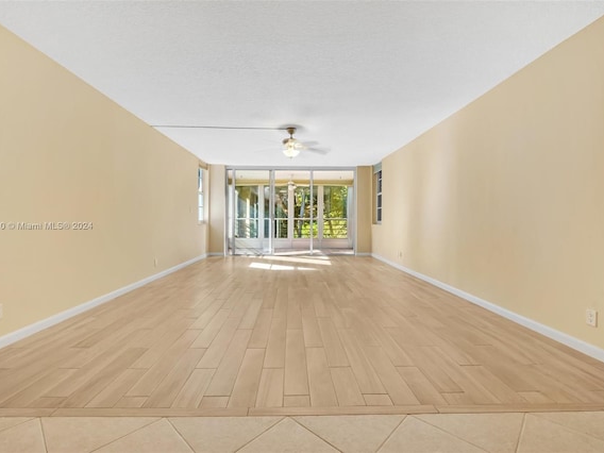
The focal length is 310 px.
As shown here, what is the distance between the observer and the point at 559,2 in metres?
2.14

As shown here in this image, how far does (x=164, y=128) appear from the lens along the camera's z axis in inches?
195

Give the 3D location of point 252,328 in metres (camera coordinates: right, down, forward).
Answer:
(-0.45, 0.91, 2.79)

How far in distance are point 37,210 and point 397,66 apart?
11.4 ft

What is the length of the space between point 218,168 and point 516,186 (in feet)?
22.2

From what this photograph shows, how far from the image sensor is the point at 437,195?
4.73 m

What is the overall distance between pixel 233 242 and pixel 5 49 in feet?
20.9

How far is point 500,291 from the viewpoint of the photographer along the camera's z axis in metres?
3.29

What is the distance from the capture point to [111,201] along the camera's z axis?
3.78 meters

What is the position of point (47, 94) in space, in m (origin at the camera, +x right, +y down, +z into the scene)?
(-2.30, -1.20, 2.77)

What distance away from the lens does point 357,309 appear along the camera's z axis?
3394mm

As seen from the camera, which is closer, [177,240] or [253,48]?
[253,48]

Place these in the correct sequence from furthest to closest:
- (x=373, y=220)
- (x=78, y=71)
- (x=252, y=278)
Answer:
(x=373, y=220), (x=252, y=278), (x=78, y=71)

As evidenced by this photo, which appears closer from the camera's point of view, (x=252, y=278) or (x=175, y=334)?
(x=175, y=334)

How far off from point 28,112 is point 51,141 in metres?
0.31

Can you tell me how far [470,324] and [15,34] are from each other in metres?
4.59

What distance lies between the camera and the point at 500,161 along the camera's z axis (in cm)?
330

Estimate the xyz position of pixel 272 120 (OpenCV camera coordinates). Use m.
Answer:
(-0.43, -1.54, 4.51)

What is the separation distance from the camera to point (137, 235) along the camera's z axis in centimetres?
445

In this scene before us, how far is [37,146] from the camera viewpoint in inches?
105

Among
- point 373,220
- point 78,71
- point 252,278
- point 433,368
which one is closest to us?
point 433,368

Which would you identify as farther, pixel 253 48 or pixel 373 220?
pixel 373 220

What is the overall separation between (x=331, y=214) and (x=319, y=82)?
239 inches
